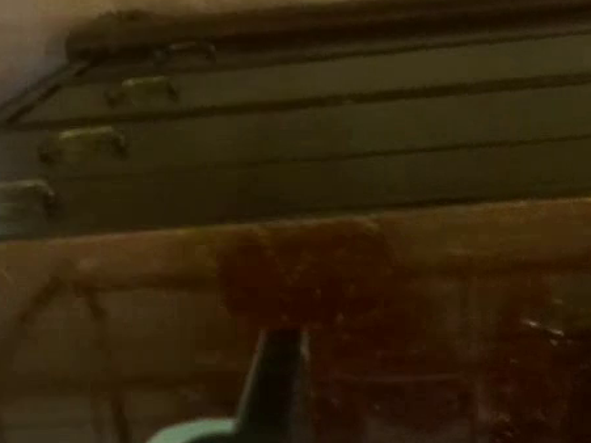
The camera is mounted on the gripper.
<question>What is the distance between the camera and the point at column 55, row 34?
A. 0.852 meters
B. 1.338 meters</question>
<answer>B.</answer>
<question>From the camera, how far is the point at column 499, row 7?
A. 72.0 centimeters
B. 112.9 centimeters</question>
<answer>B.</answer>
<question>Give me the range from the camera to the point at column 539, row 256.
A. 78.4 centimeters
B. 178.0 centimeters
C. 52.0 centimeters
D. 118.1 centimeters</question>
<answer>C.</answer>
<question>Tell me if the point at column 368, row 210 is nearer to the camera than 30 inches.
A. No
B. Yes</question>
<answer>B.</answer>
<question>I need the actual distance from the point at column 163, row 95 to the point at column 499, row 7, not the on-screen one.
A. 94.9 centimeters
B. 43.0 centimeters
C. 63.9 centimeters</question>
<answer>B.</answer>
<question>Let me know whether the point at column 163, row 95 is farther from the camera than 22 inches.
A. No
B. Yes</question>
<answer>B.</answer>
